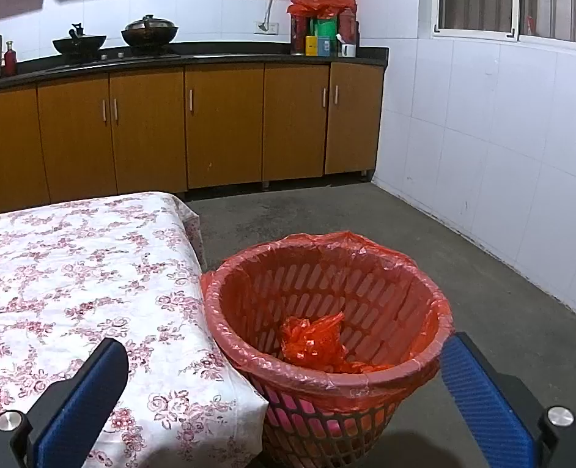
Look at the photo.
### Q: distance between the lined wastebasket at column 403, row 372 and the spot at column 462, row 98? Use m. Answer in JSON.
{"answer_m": 1.628}

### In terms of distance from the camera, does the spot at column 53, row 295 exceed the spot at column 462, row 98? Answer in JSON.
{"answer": false}

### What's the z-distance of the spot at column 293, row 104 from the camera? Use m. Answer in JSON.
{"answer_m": 1.948}

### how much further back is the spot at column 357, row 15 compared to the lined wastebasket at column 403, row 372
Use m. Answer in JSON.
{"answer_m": 1.866}

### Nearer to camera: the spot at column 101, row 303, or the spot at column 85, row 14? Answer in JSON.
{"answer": "spot at column 101, row 303"}

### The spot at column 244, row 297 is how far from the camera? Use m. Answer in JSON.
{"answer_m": 0.477}

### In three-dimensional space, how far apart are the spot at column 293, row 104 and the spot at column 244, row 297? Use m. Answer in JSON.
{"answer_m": 1.667}

